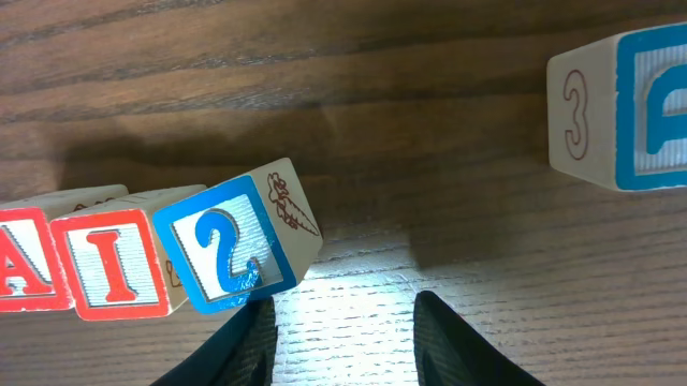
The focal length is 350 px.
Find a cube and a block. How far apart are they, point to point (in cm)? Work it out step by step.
Cube: pixel (616, 80), depth ≈ 6.3 cm
Block: pixel (239, 232), depth ≈ 8.1 cm
Gap in the image plane ≈ 7.9 cm
Depth gap = 8.1 − 6.3 = 1.8 cm
Total distance = √(gap in the image plane² + depth gap²) = √(7.9² + 1.8²) = 8.1 cm
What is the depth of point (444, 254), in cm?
10.6
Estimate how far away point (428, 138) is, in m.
0.099
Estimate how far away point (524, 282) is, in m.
0.104
